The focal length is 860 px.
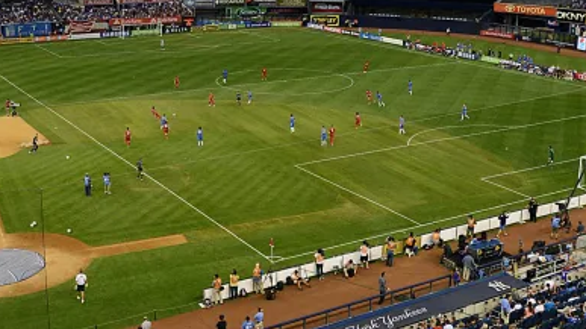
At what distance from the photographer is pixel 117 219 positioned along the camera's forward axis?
119 ft

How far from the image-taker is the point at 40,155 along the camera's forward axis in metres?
45.1

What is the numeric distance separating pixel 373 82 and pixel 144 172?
91.3ft

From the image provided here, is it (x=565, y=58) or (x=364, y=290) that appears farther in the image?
(x=565, y=58)

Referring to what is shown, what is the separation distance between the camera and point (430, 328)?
25437mm

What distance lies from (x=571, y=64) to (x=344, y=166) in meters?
37.7

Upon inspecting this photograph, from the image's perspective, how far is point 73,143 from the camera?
4762 cm

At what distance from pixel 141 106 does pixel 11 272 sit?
26.8m

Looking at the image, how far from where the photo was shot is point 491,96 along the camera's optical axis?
61.3 m

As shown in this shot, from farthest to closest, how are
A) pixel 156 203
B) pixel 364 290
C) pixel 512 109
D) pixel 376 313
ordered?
pixel 512 109 → pixel 156 203 → pixel 364 290 → pixel 376 313

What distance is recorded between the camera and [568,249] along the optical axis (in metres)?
32.9

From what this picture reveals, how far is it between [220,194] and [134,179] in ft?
15.3

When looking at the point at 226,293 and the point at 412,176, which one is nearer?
the point at 226,293

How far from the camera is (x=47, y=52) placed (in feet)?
256

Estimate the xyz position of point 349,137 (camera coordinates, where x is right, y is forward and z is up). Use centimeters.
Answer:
(326, 5022, 160)

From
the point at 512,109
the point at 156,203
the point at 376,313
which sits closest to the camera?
the point at 376,313

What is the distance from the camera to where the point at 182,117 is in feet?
177

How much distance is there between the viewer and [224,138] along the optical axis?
4912 centimetres

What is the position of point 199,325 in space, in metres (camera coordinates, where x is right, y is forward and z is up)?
(-3.00, 27.82, -5.10)

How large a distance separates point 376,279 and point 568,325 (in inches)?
362

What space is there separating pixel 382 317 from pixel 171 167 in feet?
67.3

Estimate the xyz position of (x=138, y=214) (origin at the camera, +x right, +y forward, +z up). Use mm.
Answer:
(-6614, 37041, -2126)

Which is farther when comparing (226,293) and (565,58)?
(565,58)
